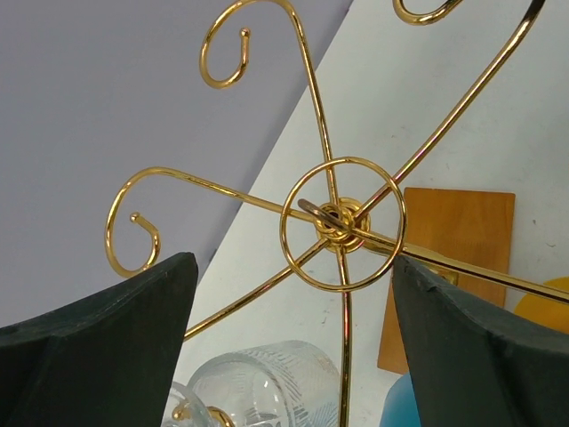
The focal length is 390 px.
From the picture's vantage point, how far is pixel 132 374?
3.85 inches

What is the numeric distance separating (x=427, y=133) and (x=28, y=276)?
482mm

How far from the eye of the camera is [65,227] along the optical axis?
418 millimetres

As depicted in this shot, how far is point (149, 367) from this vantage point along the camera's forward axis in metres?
0.11

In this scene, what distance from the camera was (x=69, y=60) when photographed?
0.36 meters

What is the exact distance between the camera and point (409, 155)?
0.48 metres

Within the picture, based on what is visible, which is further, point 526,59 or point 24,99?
point 526,59

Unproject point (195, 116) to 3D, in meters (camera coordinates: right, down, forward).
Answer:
(-0.110, -0.119, 0.485)

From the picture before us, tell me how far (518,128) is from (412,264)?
1.302 ft

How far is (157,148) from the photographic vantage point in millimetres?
464

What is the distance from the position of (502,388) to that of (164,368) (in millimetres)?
95

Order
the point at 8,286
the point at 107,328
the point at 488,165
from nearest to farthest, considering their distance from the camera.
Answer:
1. the point at 107,328
2. the point at 8,286
3. the point at 488,165

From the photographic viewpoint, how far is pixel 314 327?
0.49 m

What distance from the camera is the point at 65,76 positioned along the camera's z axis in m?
0.36

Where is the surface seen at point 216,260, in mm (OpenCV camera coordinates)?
(-102, 71, 593)

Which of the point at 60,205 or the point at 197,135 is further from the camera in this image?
the point at 197,135

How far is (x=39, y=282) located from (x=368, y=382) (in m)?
0.38

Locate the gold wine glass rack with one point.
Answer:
(342, 222)
